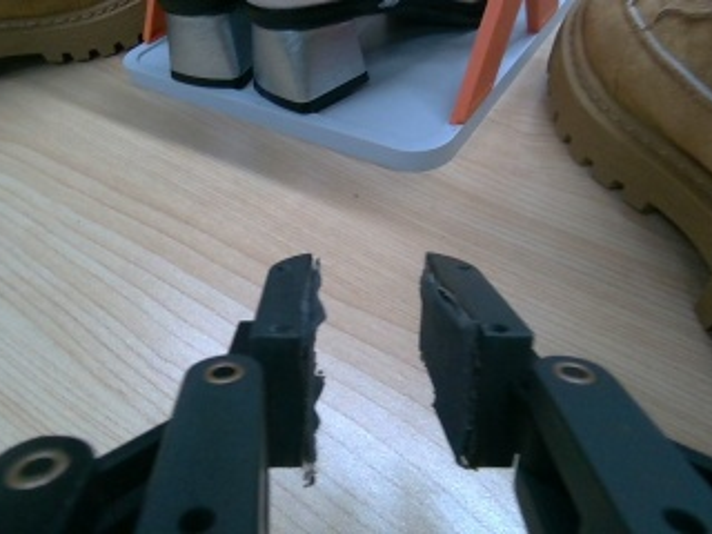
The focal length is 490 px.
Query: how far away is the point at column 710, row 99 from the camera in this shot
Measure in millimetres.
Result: About 155 mm.
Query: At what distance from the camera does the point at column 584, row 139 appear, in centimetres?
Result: About 22.5 cm.
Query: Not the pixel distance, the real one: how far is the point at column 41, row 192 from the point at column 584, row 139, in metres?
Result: About 0.275 m.
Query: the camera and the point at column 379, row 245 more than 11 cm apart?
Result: Yes.
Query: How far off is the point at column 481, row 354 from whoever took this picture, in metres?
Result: About 0.075 m.
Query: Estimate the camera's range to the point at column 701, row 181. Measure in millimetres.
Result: About 173 mm.
